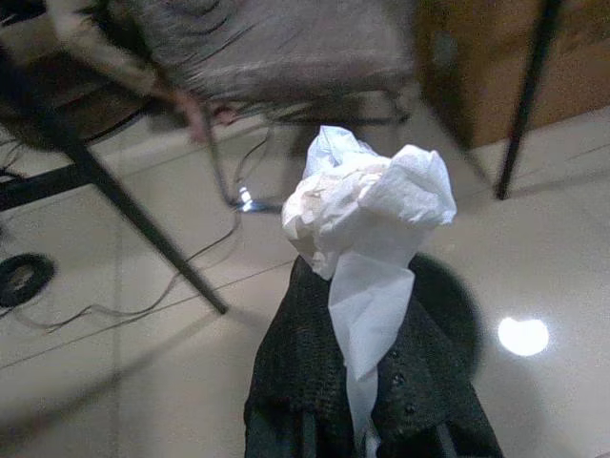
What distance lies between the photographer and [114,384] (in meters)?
0.822

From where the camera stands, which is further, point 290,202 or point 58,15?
point 58,15

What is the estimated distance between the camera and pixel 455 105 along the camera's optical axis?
96.7cm

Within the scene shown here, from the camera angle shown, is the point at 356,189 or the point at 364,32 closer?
the point at 356,189

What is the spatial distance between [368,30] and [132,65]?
2.412ft

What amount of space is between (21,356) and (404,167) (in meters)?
1.114

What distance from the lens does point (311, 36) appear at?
27.02 inches

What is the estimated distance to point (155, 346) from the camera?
0.847 metres

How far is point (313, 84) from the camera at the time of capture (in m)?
0.654

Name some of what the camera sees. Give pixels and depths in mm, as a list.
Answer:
- crumpled white tissue (367, 205): 64 mm

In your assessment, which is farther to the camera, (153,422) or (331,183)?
(153,422)

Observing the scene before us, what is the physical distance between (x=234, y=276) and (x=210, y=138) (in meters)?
0.316

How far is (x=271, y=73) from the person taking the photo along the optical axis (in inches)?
26.23

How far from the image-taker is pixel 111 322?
2.958 feet

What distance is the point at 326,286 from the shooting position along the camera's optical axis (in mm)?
70

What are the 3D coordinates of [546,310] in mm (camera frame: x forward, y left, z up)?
(734, -462, -157)

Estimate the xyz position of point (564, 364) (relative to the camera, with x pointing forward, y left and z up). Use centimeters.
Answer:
(67.4, -45.7, -23.8)

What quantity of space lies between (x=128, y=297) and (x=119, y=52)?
26.23 inches
